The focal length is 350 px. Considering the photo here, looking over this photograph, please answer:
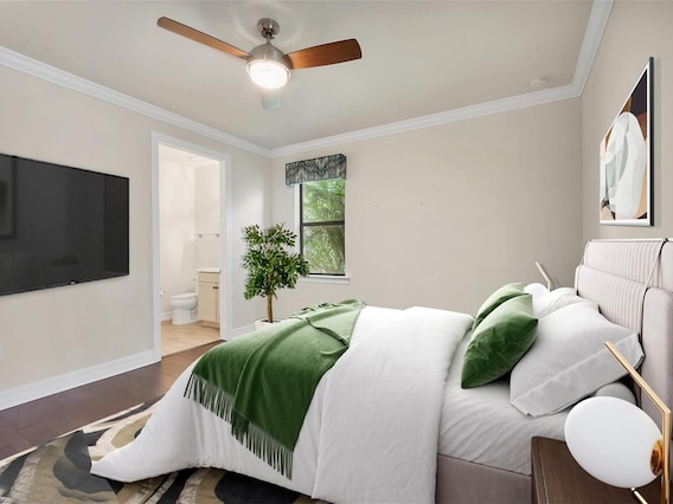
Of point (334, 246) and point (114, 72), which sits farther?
point (334, 246)

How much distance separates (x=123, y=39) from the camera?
2444mm

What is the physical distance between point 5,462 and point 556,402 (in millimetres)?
2812

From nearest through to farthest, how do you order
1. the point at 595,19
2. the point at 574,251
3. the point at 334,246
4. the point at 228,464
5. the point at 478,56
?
the point at 228,464 → the point at 595,19 → the point at 478,56 → the point at 574,251 → the point at 334,246

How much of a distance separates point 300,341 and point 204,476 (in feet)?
2.69

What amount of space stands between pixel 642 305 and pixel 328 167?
377 centimetres

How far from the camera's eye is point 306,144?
474 cm

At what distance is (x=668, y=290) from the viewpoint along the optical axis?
102cm

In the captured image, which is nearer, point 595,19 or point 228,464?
point 228,464

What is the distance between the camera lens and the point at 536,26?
2.21 m

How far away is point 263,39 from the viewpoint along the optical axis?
2.43m

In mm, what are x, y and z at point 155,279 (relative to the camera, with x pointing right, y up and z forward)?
(-1870, -292, 3675)

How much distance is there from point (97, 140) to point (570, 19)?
3.82 m

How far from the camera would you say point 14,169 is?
8.85 ft

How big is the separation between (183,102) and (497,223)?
11.0ft

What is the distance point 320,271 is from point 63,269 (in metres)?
2.76

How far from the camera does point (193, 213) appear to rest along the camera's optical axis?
617 centimetres

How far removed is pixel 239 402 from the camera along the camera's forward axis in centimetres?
162

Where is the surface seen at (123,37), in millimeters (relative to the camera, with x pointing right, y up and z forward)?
(-1443, 1464, 2417)

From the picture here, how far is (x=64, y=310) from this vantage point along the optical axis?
301cm

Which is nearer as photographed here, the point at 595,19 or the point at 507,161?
the point at 595,19

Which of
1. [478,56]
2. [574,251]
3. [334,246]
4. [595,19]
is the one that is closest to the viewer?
[595,19]

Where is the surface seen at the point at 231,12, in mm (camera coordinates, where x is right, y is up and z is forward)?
(-640, 1474, 2155)
